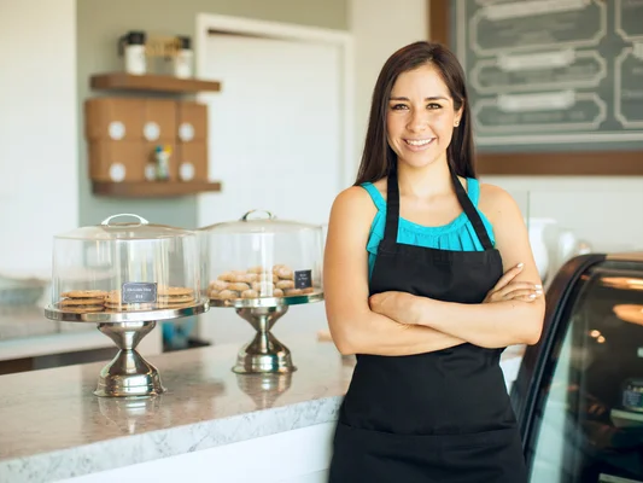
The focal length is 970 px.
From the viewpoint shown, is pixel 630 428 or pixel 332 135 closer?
pixel 630 428

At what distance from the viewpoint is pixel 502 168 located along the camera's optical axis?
16.4 ft

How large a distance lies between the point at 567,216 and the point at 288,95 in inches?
79.4

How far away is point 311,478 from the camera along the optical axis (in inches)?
82.4

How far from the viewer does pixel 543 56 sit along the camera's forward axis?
479 centimetres

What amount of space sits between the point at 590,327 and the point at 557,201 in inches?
71.3

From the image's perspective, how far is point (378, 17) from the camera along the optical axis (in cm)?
557

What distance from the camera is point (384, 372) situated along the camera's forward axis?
76.0 inches

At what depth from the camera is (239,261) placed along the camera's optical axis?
2.46 meters

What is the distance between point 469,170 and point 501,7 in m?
3.05

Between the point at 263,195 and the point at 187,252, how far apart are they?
3220 mm

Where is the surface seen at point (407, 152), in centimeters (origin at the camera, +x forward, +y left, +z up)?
(202, -18, 19)

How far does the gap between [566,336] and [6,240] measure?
2553 mm

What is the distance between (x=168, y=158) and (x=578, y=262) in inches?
111

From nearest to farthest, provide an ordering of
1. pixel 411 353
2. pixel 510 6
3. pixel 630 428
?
pixel 411 353, pixel 630 428, pixel 510 6

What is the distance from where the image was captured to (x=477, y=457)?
1.89m

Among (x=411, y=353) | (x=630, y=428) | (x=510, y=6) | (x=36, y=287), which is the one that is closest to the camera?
(x=411, y=353)

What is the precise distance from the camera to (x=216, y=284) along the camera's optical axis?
2404 mm

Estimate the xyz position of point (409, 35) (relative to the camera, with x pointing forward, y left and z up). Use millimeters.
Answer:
(5399, -492, 1149)

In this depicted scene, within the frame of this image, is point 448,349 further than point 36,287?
No

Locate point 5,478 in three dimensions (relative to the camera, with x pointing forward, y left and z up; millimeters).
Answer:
(1622, 529, -397)

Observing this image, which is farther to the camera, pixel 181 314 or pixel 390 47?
pixel 390 47

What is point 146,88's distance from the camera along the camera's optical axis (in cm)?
459
